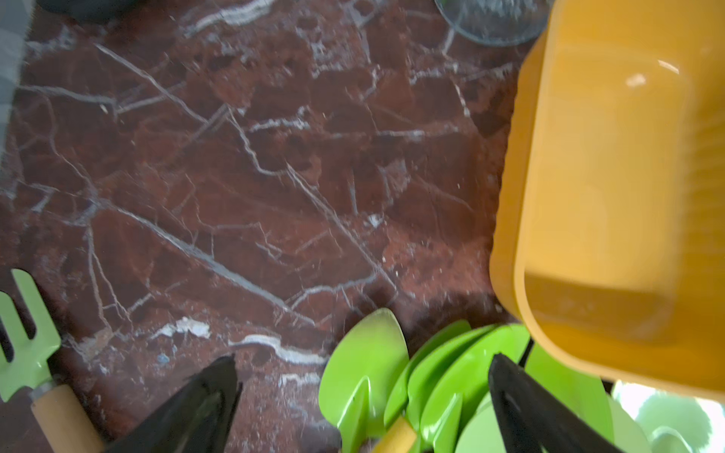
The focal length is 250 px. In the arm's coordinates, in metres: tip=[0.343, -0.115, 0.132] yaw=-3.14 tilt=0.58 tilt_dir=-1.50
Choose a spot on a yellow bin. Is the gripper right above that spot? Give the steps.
Yellow bin: at (608, 257)
Spot straight below the gripper: (367, 304)
Error right in the picture ~ 0.195 m
Error up in the picture ~ 0.038 m
Picture right, in the arm's axes = (cos(yaw), sin(yaw)) = (cos(-3.14), sin(-3.14)) = (-1.000, -0.002)
Picture up, in the arm's axes = (-sin(yaw), cos(yaw)) = (0.002, -1.000)
Move = error right * picture right + error up * picture up = 0.195 * (-1.000, -0.002) + 0.038 * (0.002, -1.000) = (-0.195, -0.038) m
New position = tip + move = (0.343, -0.115) + (-0.195, -0.038) = (0.148, -0.153) m
Length of the move = sqrt((-0.195)**2 + (-0.038)**2) = 0.199 m
Lined up (within 0.02 m)? 0.199 >= 0.02, so no
